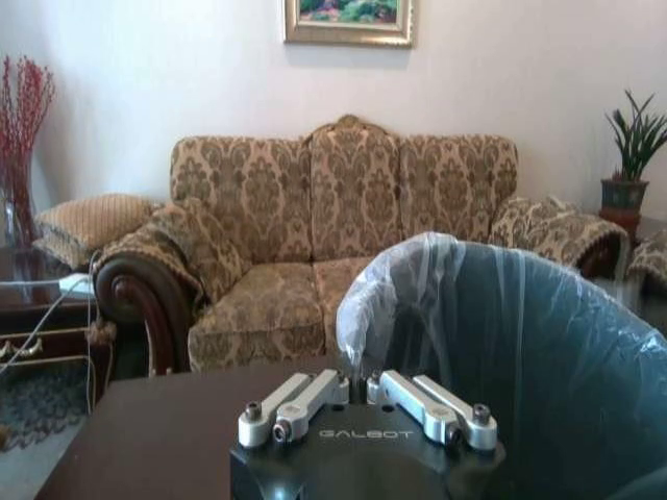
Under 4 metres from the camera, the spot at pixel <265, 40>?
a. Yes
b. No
a
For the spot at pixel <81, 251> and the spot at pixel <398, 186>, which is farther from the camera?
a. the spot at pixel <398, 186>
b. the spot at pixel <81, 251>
a
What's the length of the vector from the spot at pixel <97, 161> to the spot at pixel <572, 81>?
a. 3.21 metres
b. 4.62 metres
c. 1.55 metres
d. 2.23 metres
a
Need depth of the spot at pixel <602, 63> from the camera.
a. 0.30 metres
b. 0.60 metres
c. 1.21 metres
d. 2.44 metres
d
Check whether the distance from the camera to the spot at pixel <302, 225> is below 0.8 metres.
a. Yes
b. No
b
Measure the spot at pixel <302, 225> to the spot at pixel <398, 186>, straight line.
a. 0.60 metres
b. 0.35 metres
a
